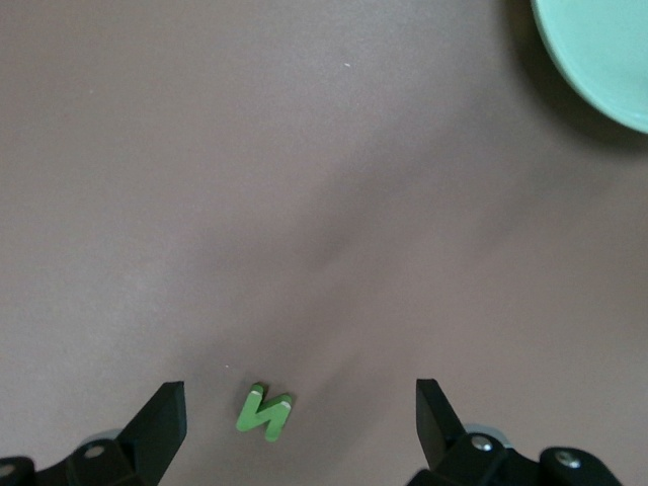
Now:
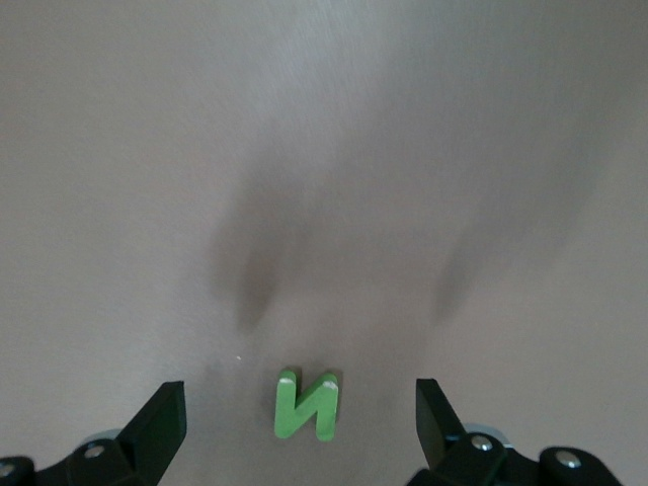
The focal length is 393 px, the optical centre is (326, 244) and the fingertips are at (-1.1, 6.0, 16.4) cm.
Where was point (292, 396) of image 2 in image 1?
[256, 404]
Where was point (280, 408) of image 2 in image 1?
[245, 411]
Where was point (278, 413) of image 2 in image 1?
[243, 414]
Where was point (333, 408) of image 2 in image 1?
[282, 420]
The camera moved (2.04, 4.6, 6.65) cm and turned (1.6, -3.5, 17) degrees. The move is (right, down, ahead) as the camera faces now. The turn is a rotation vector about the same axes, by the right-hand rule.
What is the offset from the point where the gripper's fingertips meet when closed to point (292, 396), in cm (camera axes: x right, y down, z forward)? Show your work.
Match in image 1: (256, 404)
Lens distortion: small
Corrected for the turn = (256, 404) rotated by (-1.6, 3.5, -17) degrees = (331, 426)
Disparity in x = 331 - 292 = 39 px
Pixels from centre = 331 - 326 = 5 px
Depth = (focal length × move right - pixels from centre × move ahead) / disparity = (393 × 2.04 - 5 × 6.65) / 39 = (801.72 - 33.25) / 39 = 768.47 / 39 = 19.7 cm
Right of the camera = (x - centre x) × depth / focal length = (292 - 326) × 19.7 / 393 = -1.7 cm
Down from the camera = (y - centre y) × depth / focal length = (396 - 244) × 19.7 / 393 = 7.6 cm
From the fingertips = (right, down, depth) - fingertips = (-1.7, 7.6, 19.7) - (-1.1, 6.0, 16.4) = (-0.6, 1.6, 3.3) cm
Between the fingers? no
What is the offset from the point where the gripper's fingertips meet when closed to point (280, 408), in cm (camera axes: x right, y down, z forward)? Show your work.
Match in image 1: (245, 411)
Lens distortion: small
Corrected for the turn = (245, 411) rotated by (-1.6, 3.5, -17) degrees = (323, 436)
Disparity in x = 323 - 280 = 43 px
Pixels from centre = 323 - 326 = -3 px
Depth = (focal length × move right - pixels from centre × move ahead) / disparity = (393 × 2.04 - (-3) × 6.65) / 43 = (801.72 - (-19.95)) / 43 = 821.67 / 43 = 19.1 cm
Right of the camera = (x - centre x) × depth / focal length = (280 - 326) × 19.1 / 393 = -2.2 cm
Down from the camera = (y - centre y) × depth / focal length = (408 - 244) × 19.1 / 393 = 8.0 cm
From the fingertips = (right, down, depth) - fingertips = (-2.2, 8.0, 19.1) - (-1.1, 6.0, 16.4) = (-1.1, 2.0, 2.7) cm
Between the fingers? no
